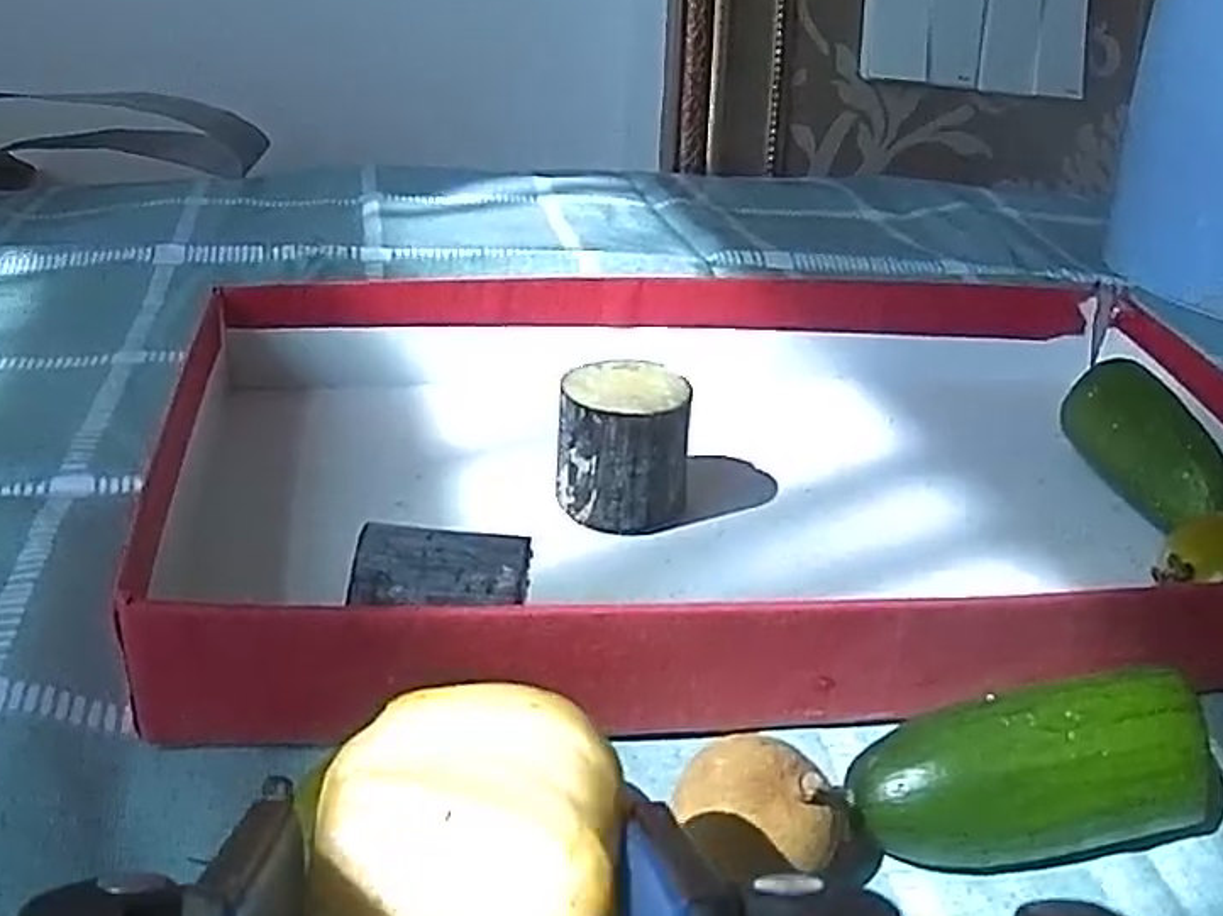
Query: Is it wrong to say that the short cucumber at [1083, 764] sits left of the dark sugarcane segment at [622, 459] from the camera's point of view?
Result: Yes.
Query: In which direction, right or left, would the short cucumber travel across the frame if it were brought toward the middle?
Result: Left.
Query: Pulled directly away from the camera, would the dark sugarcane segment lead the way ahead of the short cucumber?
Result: Yes.
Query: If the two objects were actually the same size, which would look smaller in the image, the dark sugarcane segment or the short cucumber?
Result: The dark sugarcane segment.
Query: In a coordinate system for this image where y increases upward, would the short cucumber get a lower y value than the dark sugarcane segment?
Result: Yes.
